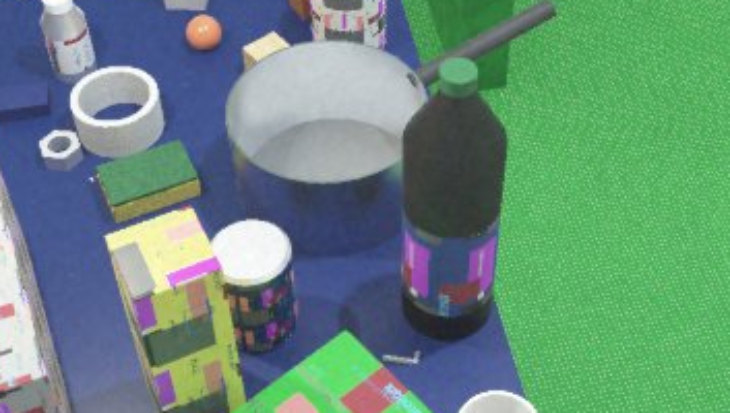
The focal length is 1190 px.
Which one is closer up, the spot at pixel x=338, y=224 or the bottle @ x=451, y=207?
The bottle @ x=451, y=207
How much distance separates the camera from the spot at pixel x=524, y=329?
About 2.21 m
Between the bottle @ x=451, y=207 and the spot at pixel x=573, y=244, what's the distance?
About 1.39 m
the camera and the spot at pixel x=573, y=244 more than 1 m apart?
Yes
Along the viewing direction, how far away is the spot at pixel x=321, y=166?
About 1.28 m
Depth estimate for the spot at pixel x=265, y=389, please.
About 1.07 m
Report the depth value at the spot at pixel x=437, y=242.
About 1.03 m
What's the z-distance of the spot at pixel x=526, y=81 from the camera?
About 2.64 m
